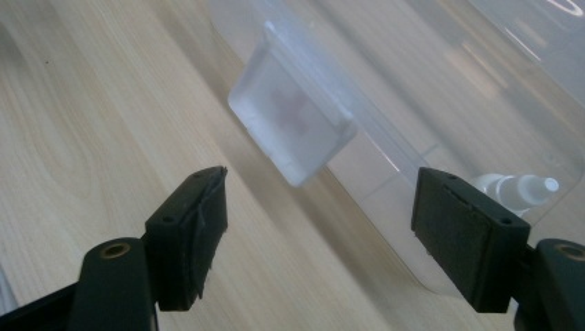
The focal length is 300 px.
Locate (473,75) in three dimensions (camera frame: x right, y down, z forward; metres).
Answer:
(0.155, -0.077, 0.254)

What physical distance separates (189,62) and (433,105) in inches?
7.96

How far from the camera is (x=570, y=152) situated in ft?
0.783

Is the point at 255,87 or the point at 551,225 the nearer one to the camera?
the point at 255,87

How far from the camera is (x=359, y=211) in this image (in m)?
0.216

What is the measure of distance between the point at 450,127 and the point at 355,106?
148mm

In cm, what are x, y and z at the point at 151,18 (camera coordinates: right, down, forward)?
(-12.0, -12.5, 25.4)

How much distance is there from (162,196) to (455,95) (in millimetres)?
244

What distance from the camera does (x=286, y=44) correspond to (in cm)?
13.6

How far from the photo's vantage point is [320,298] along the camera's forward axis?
198 millimetres

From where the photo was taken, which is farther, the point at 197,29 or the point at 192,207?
the point at 197,29

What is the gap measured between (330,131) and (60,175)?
19.7 cm

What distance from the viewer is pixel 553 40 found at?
26.9cm

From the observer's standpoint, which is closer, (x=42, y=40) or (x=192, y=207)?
(x=192, y=207)

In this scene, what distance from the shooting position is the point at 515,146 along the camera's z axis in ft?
0.778

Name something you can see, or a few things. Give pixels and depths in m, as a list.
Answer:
- small white bottle [518, 188]: 0.150 m

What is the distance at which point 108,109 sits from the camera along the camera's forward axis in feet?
0.750

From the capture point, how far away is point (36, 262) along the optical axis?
0.641 feet
